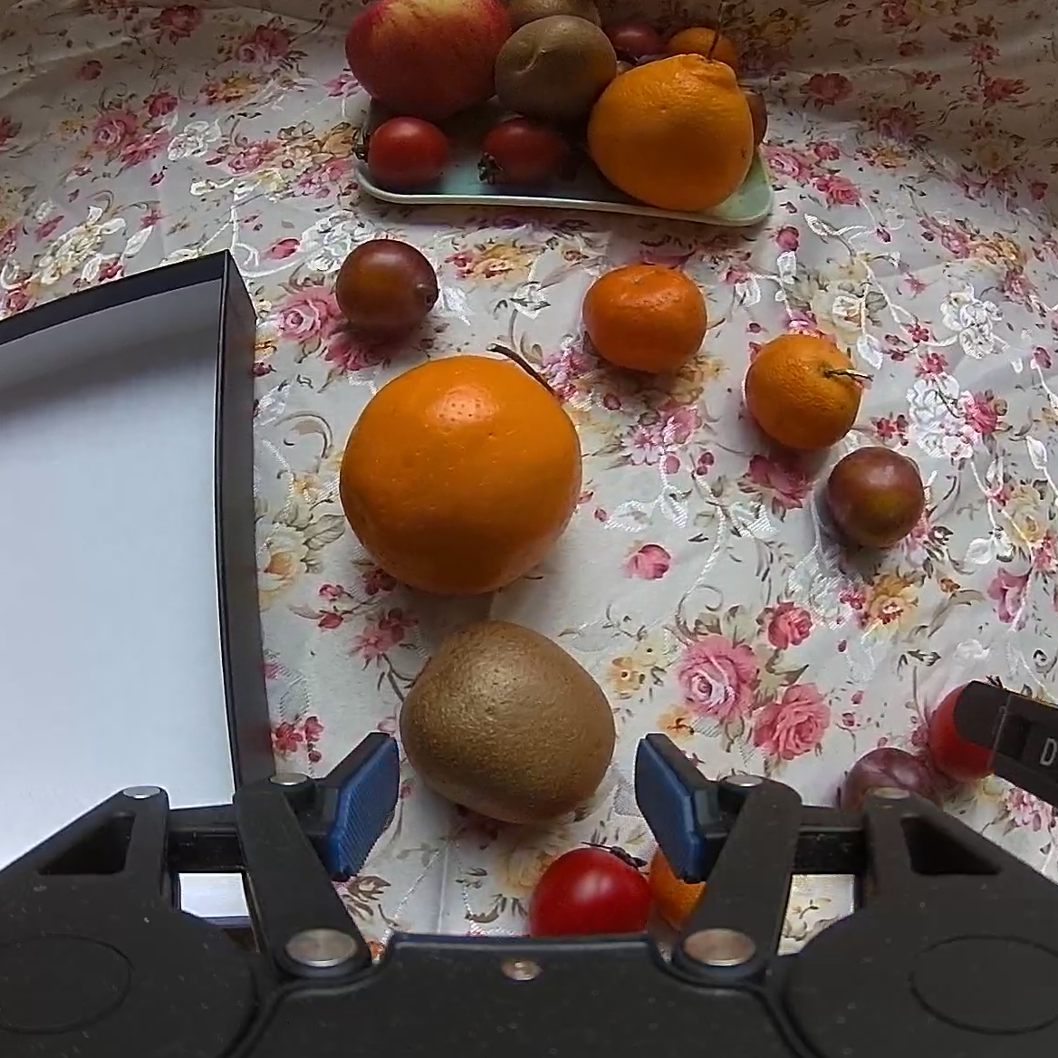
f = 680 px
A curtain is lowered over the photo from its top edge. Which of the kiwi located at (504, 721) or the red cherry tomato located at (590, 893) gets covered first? The kiwi
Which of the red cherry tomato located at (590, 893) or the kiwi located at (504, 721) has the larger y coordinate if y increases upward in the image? The kiwi
